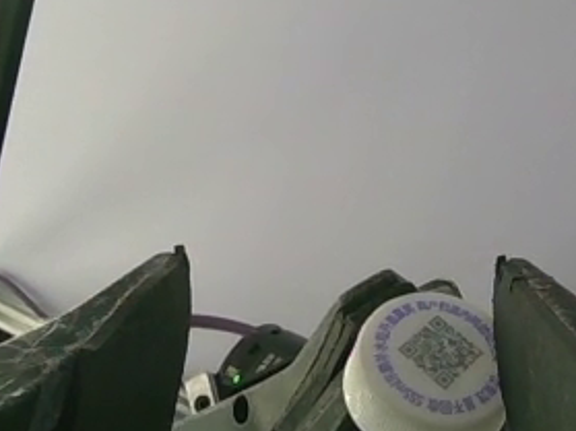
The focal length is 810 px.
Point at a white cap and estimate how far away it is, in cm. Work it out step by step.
Location: (420, 372)
Edge pixels: (343, 391), (496, 369)
Size in pixels = √((496 − 343)² + (391 − 369)²) = 155 px
Physical size ≈ 2.7 cm
Depth = focal length × physical size / size in pixels = 810 × 2.7 / 155 = 14.1 cm
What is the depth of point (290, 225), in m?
0.79
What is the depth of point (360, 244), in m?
0.78
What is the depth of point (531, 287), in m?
0.12
